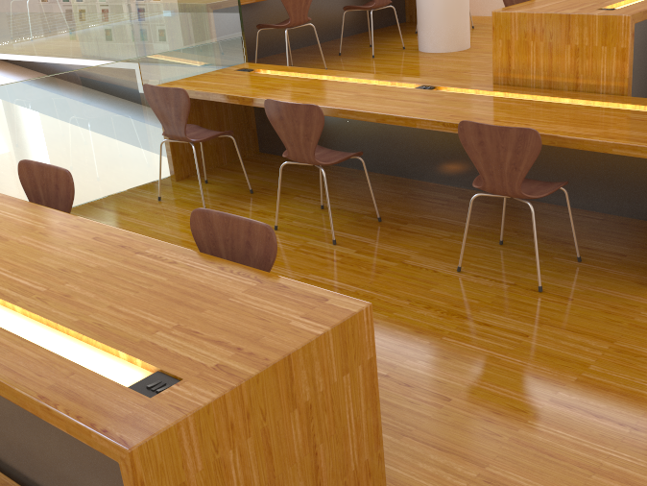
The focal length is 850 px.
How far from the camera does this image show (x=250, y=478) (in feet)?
6.48

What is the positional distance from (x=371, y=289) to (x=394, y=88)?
4.56 feet

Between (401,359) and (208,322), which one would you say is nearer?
(208,322)

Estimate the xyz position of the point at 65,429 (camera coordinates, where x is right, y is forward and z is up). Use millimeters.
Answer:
(-550, 1860, -400)

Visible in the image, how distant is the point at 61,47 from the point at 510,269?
4605mm

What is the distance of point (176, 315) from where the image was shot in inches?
88.2

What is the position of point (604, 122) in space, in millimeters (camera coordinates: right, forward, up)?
(1214, 3616, 522)

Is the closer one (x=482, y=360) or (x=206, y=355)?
(x=206, y=355)

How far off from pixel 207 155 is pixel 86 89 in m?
0.89

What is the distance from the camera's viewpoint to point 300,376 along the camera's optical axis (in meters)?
2.04

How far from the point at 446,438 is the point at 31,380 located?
126cm

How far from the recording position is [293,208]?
4759mm

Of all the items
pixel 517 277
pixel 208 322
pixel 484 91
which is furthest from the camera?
pixel 484 91

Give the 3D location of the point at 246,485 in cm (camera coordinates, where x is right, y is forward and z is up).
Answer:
(-18, 197, -56)

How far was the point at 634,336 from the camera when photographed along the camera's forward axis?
3.09m

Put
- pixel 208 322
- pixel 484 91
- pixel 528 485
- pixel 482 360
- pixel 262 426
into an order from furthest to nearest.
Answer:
1. pixel 484 91
2. pixel 482 360
3. pixel 528 485
4. pixel 208 322
5. pixel 262 426

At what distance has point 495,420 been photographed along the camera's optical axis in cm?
269

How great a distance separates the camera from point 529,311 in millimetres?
3357

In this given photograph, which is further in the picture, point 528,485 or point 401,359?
point 401,359

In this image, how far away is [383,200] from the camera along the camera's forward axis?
15.6 ft

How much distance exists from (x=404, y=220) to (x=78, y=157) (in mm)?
1995

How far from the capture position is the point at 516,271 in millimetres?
3721

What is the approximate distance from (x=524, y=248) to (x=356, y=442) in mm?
1959
